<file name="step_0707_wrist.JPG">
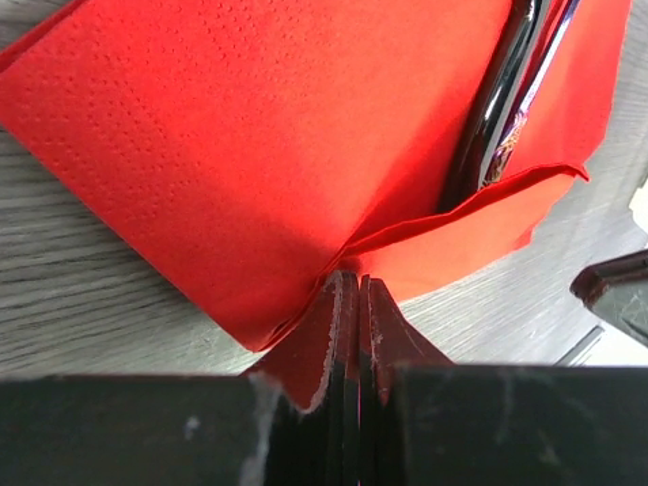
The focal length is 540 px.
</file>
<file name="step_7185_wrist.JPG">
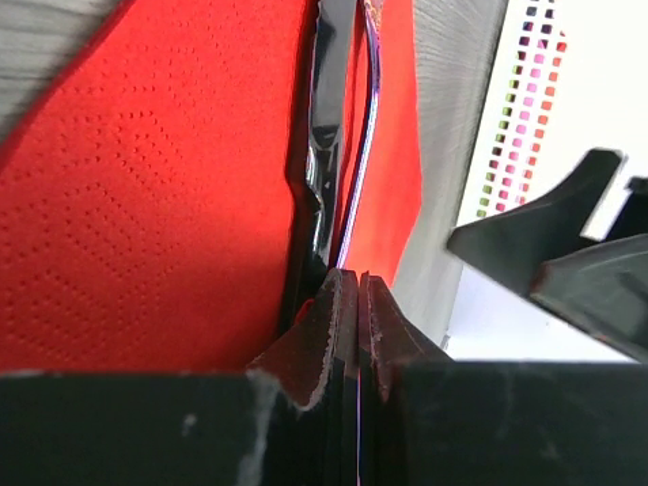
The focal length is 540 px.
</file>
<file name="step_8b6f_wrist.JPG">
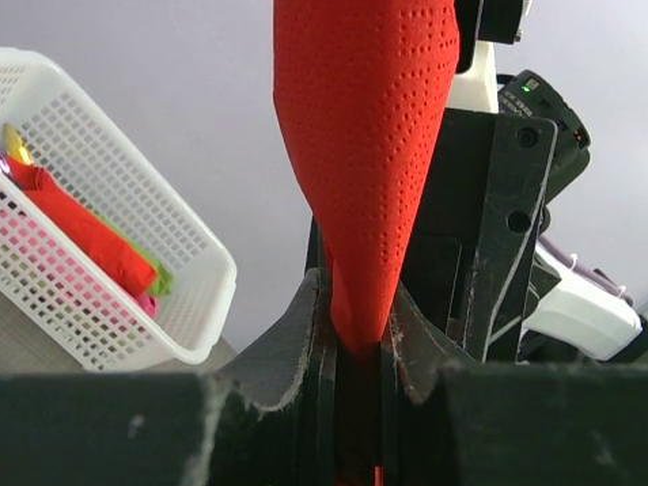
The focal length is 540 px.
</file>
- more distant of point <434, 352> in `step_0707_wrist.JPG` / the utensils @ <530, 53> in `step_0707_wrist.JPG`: The utensils @ <530, 53> in `step_0707_wrist.JPG`.
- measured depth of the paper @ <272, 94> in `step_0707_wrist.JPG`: 102 millimeters.
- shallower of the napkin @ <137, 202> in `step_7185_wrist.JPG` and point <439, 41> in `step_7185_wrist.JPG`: The napkin @ <137, 202> in `step_7185_wrist.JPG`.
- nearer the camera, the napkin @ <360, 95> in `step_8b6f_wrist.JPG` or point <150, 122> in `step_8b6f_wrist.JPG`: The napkin @ <360, 95> in `step_8b6f_wrist.JPG`.
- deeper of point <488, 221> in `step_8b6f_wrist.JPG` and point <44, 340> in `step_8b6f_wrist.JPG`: Point <44, 340> in `step_8b6f_wrist.JPG`.
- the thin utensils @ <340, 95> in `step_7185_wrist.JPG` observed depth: 119 millimeters.
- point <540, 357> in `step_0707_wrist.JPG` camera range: 458 millimeters.
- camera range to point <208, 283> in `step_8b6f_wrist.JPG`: 680 millimeters.
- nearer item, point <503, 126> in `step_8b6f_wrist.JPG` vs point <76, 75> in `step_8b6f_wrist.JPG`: Point <503, 126> in `step_8b6f_wrist.JPG`.
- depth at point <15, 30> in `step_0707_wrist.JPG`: 69 millimeters.
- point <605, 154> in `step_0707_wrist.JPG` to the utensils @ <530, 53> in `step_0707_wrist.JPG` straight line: 168 millimeters.
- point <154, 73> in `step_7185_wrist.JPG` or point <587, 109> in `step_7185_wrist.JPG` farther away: Point <587, 109> in `step_7185_wrist.JPG`.
